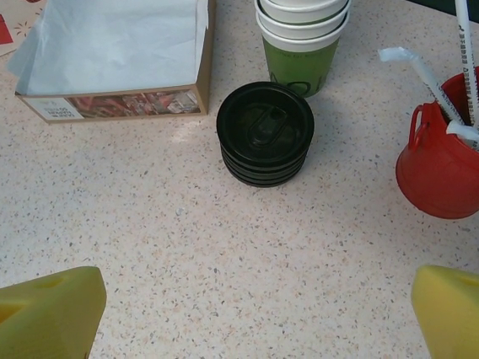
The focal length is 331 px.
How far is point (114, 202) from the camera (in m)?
0.36
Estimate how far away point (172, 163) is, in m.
0.37
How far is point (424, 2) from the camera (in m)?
0.46
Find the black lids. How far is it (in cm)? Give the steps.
Pixel: (265, 130)
Edge pixels: (245, 183), (278, 84)
Span in pixels = sqrt((278 - 245)**2 + (183 - 84)**2) = 104 px
Actual span ~ 10.2 cm
Depth = focal length * actual span / span in pixels = 331 * 10.2 / 104 = 32.5 cm
